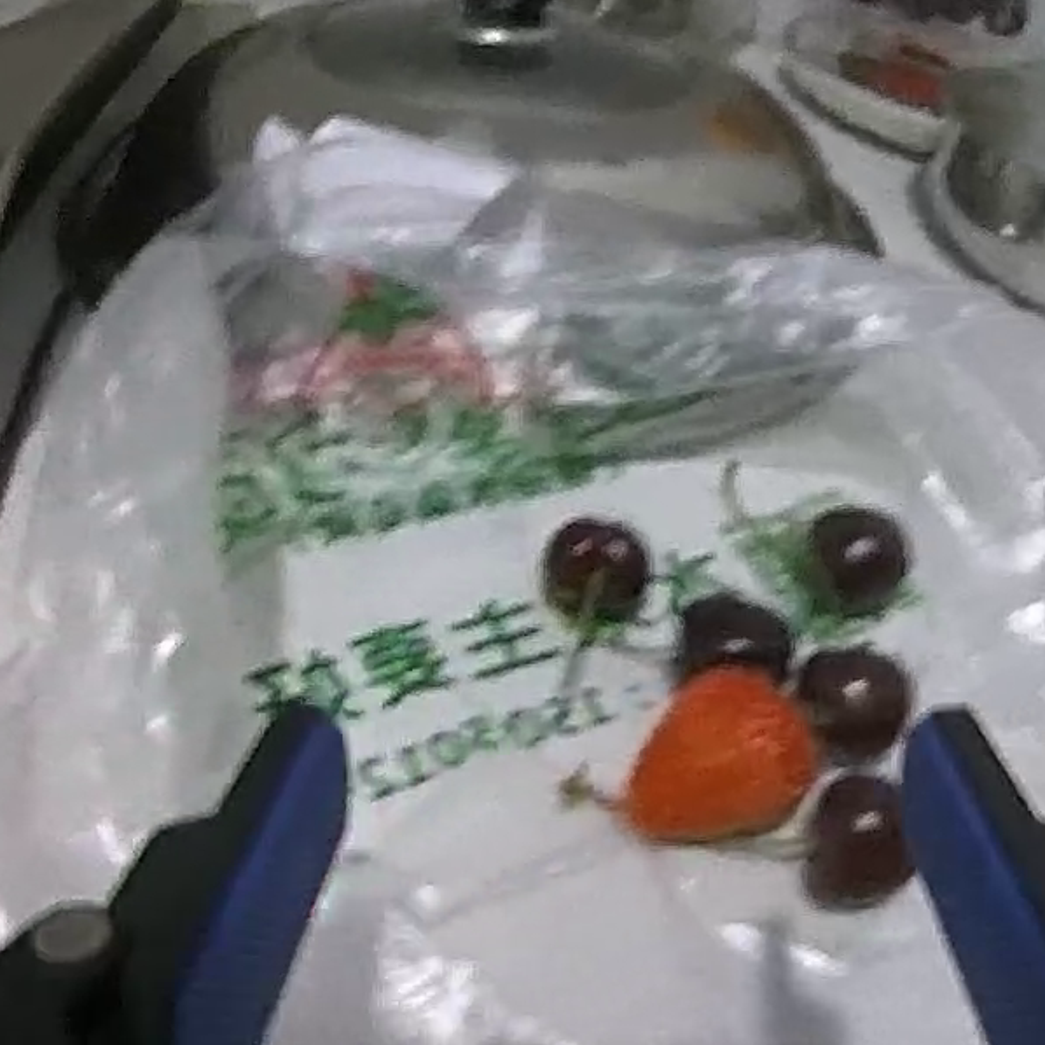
1. Scanning sideways across the image, starting from which edge, left or right, would the strawberry seen at (724,768) turn up later?
left
2. To centre the dark cherry seen at (860,862), which direction would be counterproductive to pan, left or right?
left
3. Is the left half of the image free of the strawberry seen at (724,768)?
yes
